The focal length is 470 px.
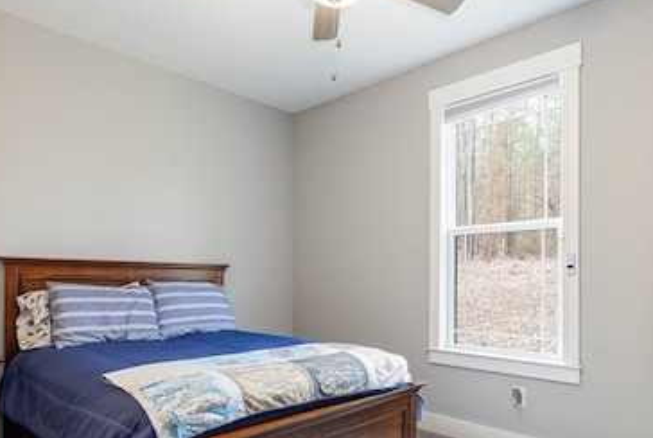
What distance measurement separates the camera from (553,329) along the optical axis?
2.71 m

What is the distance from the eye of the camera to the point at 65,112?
344 centimetres

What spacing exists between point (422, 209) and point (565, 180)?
1.04 m

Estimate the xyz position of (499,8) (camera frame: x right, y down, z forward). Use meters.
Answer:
(1.02, -1.20, 2.83)

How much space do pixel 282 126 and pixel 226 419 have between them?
10.9 feet

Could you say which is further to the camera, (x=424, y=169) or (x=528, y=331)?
(x=424, y=169)

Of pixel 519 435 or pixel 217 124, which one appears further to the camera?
pixel 217 124

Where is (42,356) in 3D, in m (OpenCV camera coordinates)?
(-1.48, 0.75, 2.63)

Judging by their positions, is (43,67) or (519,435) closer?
(519,435)

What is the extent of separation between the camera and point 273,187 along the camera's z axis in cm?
448

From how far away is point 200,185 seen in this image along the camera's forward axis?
402cm

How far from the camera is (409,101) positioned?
3637 mm

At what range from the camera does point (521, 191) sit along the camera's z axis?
3.00 m

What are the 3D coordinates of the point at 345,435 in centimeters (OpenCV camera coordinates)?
(9, 100, 208)

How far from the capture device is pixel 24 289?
309 cm

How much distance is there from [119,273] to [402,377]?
2.15 m

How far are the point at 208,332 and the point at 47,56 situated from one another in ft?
6.67

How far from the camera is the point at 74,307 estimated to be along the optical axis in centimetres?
290

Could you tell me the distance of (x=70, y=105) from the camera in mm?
3461

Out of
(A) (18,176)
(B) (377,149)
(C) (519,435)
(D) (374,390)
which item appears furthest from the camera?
(B) (377,149)

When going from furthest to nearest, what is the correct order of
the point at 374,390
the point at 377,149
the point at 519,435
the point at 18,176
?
the point at 377,149 → the point at 18,176 → the point at 519,435 → the point at 374,390

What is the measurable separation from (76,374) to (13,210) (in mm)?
1478

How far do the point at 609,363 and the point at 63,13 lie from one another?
3784mm
